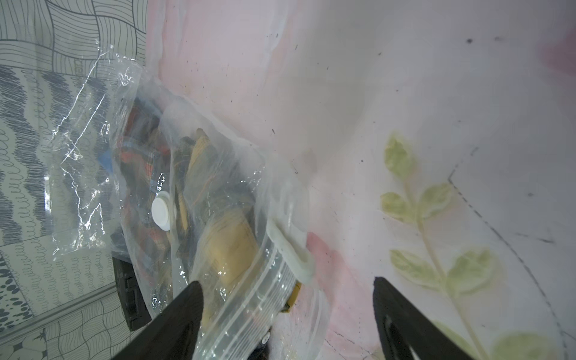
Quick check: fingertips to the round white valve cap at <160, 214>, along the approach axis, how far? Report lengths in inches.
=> That'd be 6.9 inches.
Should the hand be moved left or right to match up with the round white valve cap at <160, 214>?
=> Should be left.
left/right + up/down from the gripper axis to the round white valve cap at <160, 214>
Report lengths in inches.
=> Go 7.2 inches to the left and 3.5 inches down.
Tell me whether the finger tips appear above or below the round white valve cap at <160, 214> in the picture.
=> The finger tips appear below the round white valve cap at <160, 214> in the picture.
